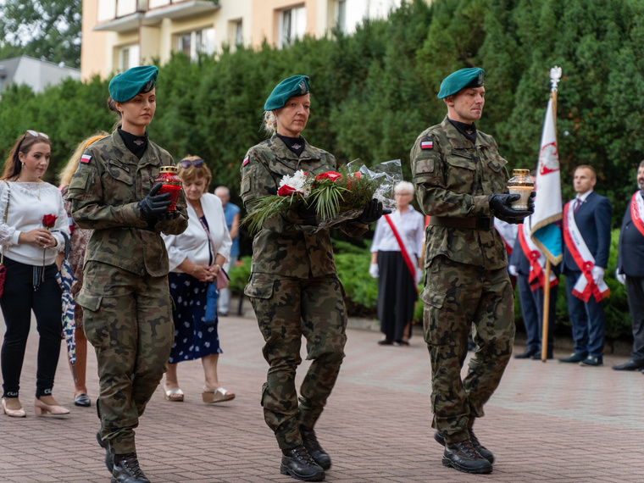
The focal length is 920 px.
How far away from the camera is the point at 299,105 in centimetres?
539

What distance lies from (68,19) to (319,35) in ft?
149

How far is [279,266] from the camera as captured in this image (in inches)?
205

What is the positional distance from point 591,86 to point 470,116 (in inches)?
314

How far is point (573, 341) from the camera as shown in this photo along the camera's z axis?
12.7 metres

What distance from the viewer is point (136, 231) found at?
493cm

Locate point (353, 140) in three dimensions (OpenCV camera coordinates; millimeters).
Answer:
(543, -1732, 15815)

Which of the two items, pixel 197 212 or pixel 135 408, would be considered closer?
pixel 135 408

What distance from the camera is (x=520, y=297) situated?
12.0m

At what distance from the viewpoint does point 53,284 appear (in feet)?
22.8

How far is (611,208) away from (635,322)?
1.35 metres

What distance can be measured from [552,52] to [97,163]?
33.0 ft

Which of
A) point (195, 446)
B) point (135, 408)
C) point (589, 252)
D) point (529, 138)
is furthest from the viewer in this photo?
point (529, 138)

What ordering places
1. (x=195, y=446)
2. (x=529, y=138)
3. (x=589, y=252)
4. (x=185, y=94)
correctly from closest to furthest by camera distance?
(x=195, y=446) → (x=589, y=252) → (x=529, y=138) → (x=185, y=94)

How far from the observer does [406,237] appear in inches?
516

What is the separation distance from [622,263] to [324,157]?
631 cm

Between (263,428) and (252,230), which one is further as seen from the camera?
(263,428)

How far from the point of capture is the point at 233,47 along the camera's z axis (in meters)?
27.4

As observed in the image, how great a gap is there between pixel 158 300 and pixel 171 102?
616 inches

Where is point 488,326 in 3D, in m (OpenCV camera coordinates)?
(0.99, 0.51, 5.54)

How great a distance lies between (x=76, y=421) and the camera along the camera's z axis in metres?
6.78

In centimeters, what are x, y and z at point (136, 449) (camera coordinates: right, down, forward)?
(-108, 121, 536)

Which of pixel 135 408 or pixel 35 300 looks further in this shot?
pixel 35 300
